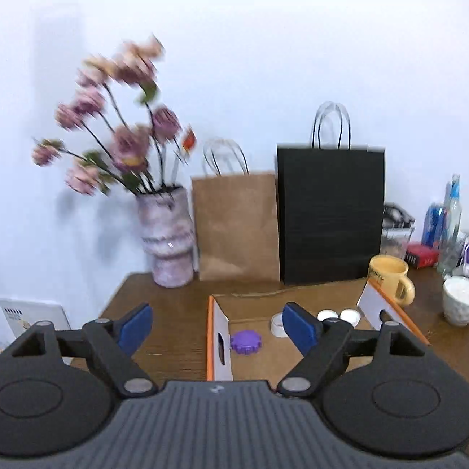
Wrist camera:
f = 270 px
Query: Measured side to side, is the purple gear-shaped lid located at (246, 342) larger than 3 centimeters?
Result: Yep
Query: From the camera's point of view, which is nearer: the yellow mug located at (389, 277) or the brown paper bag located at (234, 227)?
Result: The yellow mug
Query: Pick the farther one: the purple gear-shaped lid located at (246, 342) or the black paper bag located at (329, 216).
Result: The black paper bag
